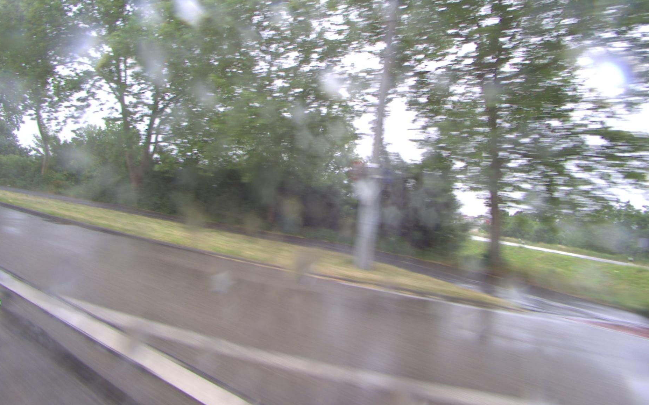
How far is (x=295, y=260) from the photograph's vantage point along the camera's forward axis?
33.7ft

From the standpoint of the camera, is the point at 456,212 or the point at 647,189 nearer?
the point at 647,189

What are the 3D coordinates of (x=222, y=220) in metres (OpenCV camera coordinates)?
(-5.87, 1.01, 19.87)

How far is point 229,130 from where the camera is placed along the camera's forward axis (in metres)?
13.7

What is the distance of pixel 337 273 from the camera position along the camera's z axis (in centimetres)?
929

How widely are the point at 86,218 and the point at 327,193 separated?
1164cm

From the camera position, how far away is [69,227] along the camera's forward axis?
11777 millimetres

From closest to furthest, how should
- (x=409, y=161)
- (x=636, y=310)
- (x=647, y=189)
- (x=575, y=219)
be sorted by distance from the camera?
(x=636, y=310), (x=647, y=189), (x=575, y=219), (x=409, y=161)

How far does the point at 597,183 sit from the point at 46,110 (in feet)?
94.6

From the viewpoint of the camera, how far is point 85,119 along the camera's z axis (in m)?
24.0

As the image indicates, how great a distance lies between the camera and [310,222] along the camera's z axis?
21327 mm

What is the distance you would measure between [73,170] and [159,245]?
3025cm

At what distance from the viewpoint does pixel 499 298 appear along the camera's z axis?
29.8 ft

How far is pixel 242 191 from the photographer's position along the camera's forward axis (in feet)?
66.4

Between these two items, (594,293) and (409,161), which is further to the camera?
(409,161)

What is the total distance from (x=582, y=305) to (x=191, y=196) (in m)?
18.8

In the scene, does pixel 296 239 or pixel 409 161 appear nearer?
pixel 296 239

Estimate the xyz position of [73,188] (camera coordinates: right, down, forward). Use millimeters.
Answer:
(-20557, -1069, 28340)

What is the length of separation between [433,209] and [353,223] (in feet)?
14.6

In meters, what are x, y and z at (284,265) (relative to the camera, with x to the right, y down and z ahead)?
(-1.10, 1.66, 9.40)

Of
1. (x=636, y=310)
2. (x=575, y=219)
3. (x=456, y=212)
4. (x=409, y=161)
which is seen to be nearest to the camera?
(x=636, y=310)

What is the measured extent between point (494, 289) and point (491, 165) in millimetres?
5358

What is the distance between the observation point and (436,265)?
46.2 feet
